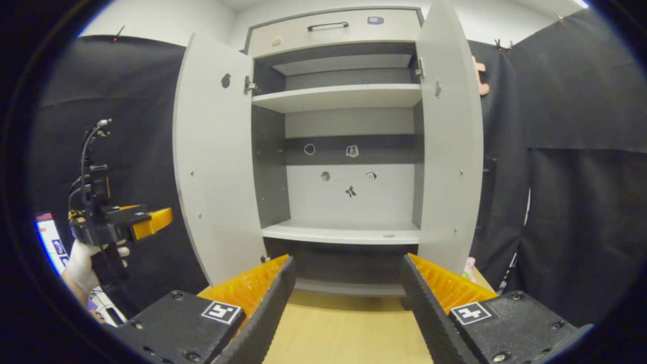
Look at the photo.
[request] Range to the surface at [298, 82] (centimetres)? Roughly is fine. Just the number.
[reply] 71
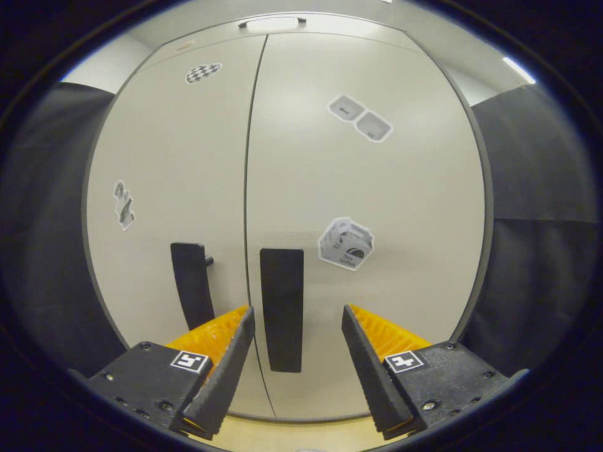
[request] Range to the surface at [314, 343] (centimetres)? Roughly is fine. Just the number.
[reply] 17
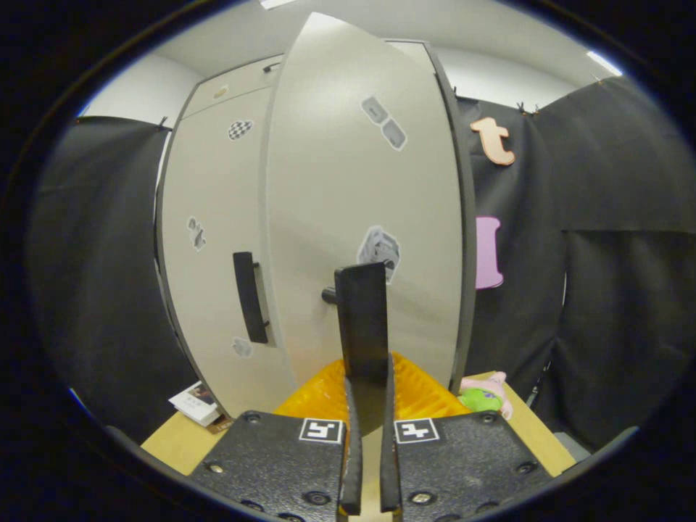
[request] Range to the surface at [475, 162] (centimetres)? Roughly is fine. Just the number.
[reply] 69
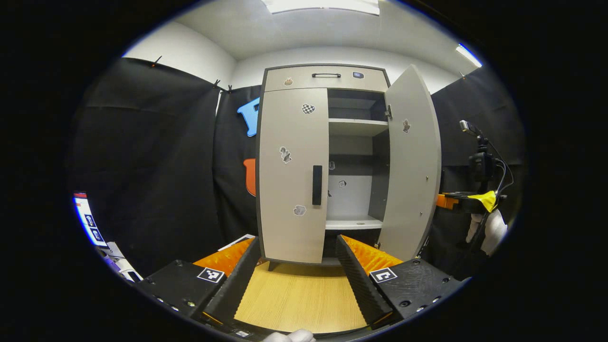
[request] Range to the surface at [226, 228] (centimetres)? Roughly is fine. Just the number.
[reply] 77
